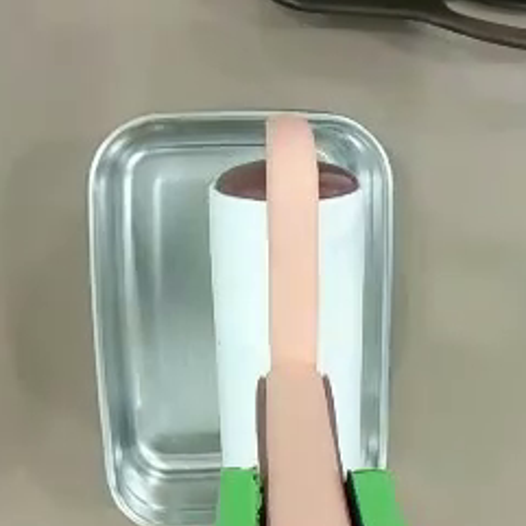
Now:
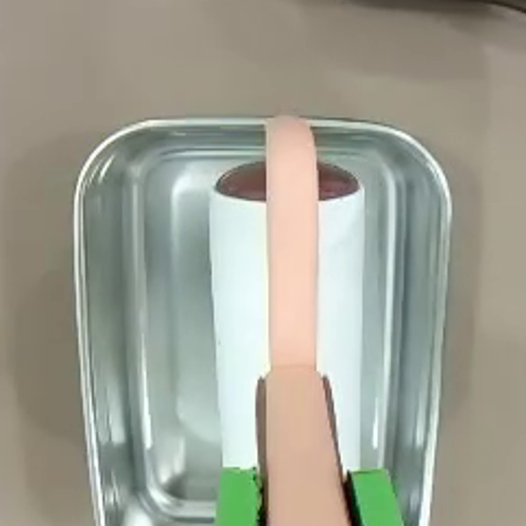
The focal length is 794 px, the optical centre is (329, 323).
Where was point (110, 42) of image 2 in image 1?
[100, 57]
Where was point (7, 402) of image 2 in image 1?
[9, 376]
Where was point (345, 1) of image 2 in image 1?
[294, 21]
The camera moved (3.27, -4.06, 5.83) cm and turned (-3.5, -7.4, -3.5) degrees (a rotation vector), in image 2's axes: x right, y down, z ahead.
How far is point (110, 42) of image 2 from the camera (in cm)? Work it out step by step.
Same point in image 1: (100, 57)
Lens distortion: too large to triangulate
Depth by eye ≈ 29.4 cm
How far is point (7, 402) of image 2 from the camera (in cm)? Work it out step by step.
Same point in image 1: (9, 376)
Lens distortion: too large to triangulate
Depth by eye ≈ 33.1 cm
